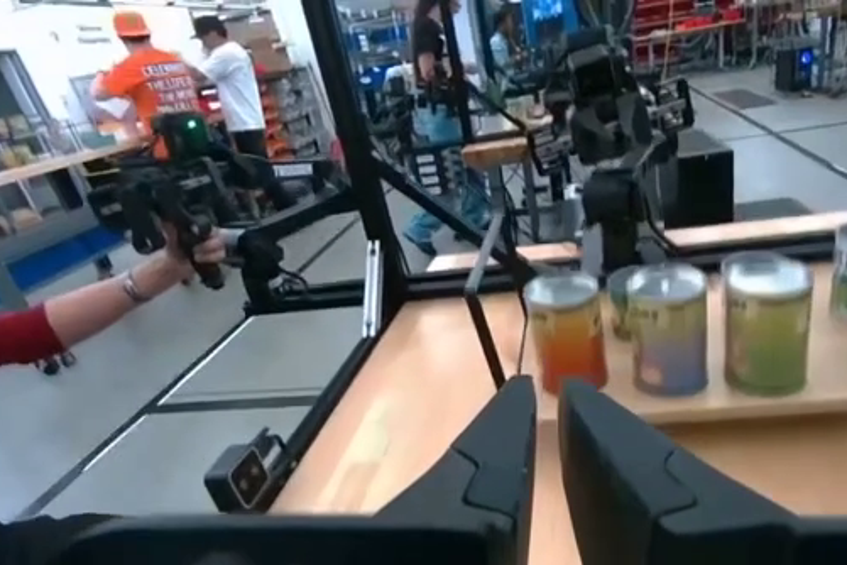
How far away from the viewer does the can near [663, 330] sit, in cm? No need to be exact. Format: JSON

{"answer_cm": 46}

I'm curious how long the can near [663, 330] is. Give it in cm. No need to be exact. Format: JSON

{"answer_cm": 12}

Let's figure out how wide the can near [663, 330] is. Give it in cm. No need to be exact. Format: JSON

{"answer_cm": 6}

